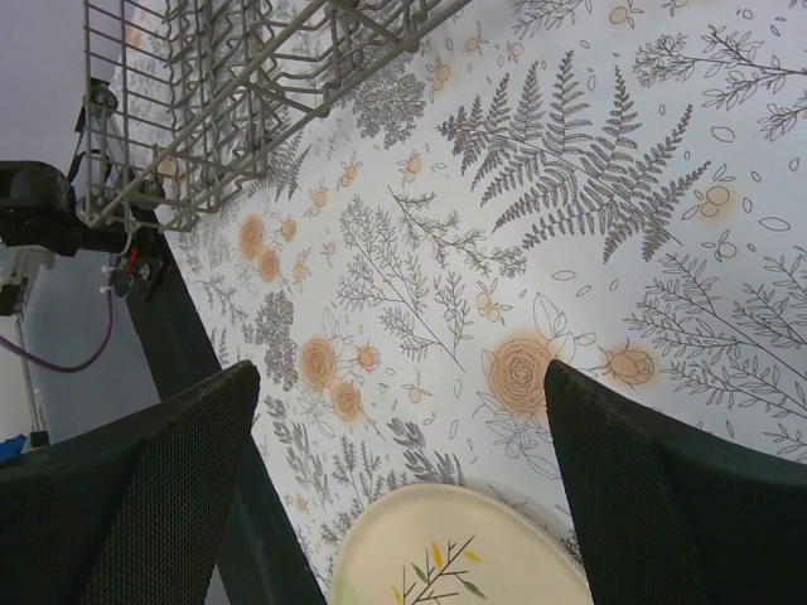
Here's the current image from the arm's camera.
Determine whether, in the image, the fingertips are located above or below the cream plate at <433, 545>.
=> above
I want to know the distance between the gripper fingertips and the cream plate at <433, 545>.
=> 0.187m
